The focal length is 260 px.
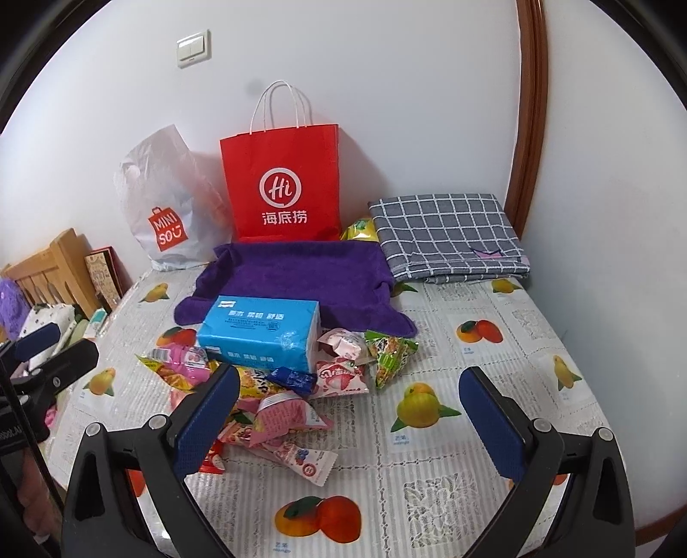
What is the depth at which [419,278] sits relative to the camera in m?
0.478

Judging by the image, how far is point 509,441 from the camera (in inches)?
2.44

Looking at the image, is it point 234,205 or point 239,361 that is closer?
point 239,361

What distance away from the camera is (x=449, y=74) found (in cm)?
40.8

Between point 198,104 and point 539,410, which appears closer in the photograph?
point 539,410

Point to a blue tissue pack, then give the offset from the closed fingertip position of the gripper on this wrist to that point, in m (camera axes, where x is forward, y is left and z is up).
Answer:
(262, 333), offset (0.178, 0.105, -0.013)

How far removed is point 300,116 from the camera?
0.475 m

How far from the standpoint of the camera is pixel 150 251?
49.3 centimetres

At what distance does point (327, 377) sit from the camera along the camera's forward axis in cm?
29.9

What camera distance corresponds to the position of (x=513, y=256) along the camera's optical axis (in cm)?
50.6

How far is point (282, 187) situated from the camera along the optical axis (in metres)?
0.473

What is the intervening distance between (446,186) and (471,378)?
606 millimetres

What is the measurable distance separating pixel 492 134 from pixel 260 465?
2.531 feet

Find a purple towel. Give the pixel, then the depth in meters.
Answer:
(301,275), 0.499 meters

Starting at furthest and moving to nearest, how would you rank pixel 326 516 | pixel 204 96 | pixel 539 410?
1. pixel 204 96
2. pixel 539 410
3. pixel 326 516

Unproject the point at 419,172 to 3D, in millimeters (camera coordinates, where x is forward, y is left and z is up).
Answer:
(567, -166, 283)

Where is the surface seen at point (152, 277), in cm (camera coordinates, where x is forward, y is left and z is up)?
(51.4, 47.5, 3.7)

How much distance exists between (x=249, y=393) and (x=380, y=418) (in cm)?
14.8

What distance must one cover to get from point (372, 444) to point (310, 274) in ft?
1.096
